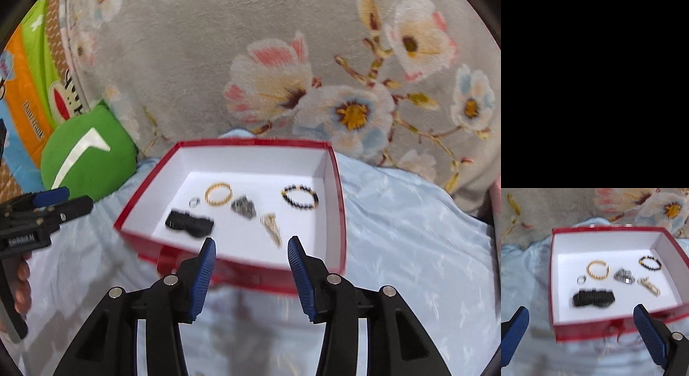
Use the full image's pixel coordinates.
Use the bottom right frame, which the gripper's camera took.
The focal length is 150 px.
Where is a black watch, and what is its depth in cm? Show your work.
Location: (593, 298)
Edges: (572, 298), (614, 299)
Apparent size = √((614 - 572)² + (299 - 298)²) = 42 px
True size ≈ 9.3 cm
Depth = focal length · true size / apparent size = 150 · 9.3 / 42 = 33.2 cm
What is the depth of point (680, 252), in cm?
33.2
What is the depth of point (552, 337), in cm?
26.8
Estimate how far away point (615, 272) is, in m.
0.389
